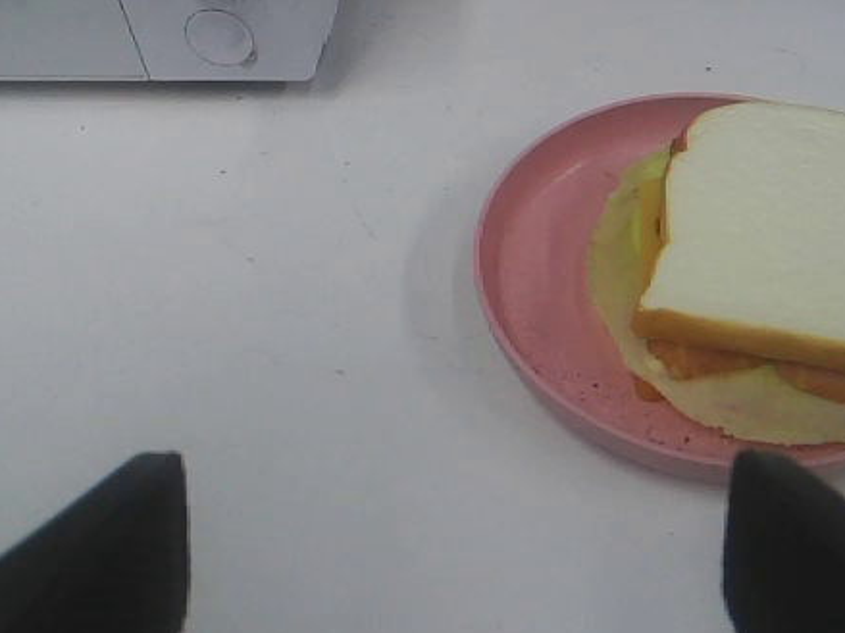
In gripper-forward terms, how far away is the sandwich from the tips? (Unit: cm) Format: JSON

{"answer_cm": 24.1}

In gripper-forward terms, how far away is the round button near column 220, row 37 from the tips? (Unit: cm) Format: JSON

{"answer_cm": 41.6}

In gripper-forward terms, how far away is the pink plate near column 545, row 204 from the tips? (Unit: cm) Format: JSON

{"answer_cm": 34.5}

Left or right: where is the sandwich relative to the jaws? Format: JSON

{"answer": "right"}

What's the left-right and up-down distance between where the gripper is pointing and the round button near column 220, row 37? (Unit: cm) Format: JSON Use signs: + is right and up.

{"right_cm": -11.6, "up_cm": 0.5}

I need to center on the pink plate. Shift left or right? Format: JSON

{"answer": "right"}

